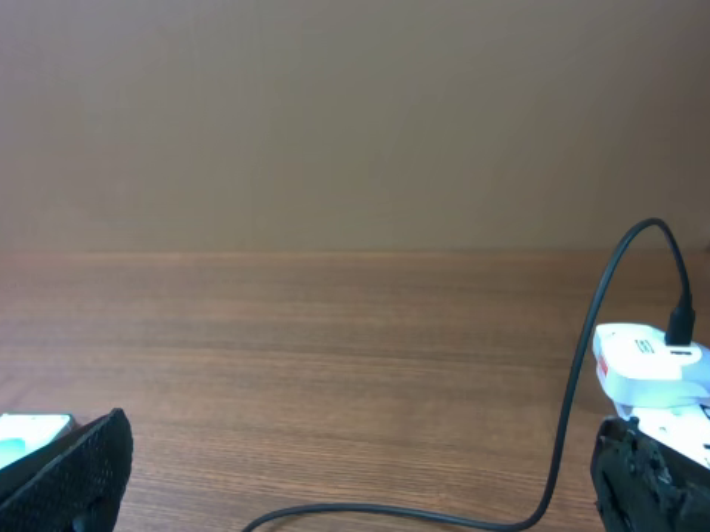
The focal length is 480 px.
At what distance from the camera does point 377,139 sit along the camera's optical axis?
581mm

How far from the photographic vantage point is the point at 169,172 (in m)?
0.649

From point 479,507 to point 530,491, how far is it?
0.034 m

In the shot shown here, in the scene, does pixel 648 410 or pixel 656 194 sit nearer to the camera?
pixel 648 410

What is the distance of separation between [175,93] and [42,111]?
7.82 inches

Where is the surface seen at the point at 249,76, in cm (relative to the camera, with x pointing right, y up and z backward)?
(-12.6, 22.7, -57.4)

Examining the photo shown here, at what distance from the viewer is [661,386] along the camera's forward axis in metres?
0.299

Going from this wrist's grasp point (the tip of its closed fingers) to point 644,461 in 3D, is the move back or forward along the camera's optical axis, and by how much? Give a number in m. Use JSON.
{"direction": "back", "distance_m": 0.017}

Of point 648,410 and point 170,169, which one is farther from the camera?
point 170,169

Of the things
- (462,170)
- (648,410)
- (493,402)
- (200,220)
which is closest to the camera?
(648,410)

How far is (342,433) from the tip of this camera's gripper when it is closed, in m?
0.267

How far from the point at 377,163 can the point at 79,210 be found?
0.446 m

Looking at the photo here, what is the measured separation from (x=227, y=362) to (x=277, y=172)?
0.280 metres

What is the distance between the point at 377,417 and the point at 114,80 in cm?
53.4

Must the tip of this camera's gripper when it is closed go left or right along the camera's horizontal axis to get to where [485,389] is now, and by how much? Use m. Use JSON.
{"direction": "right", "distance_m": 0.102}

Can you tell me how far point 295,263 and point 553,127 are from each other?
1.152 ft

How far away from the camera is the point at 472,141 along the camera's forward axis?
56.2 centimetres

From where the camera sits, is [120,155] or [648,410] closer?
[648,410]

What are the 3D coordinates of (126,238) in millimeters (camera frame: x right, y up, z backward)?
(-335, 40, -707)

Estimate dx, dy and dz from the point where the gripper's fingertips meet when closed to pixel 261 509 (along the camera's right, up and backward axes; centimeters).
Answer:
(-5.9, -11.6, -20.1)

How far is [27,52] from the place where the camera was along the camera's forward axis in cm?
61.2

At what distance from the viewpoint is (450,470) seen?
1.015ft

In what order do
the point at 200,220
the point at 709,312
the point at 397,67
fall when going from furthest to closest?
1. the point at 200,220
2. the point at 397,67
3. the point at 709,312

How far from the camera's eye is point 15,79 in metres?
0.630

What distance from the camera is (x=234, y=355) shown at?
0.446 m

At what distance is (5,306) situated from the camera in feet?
1.909

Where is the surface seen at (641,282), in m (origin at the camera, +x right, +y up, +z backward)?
(0.306, -0.018, -0.504)
